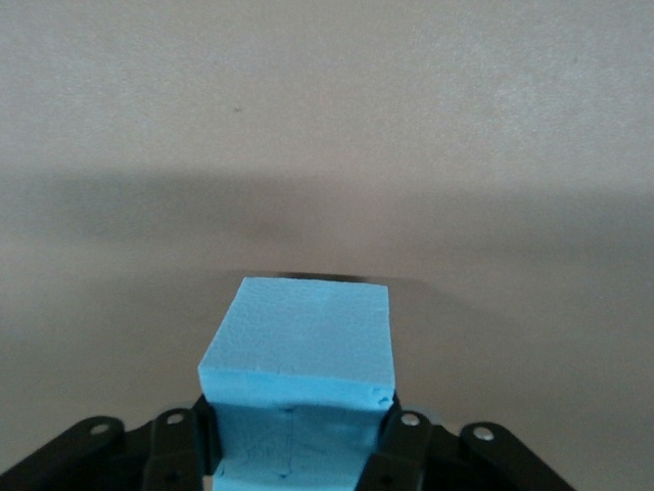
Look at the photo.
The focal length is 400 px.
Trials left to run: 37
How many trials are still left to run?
37 trials

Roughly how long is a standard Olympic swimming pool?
50 metres

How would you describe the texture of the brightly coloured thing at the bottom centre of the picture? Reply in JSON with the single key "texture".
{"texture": "matte and finely dimpled, like foam"}

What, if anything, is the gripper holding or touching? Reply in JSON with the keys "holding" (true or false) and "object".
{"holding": true, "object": "blue block"}

Is the sky-blue block @ (307, 338) nearer to the camera than the surface at (376, 283), or the other way round?
The sky-blue block @ (307, 338)

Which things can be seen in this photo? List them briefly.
Blue block, black gripper fingers, plain greyish surface

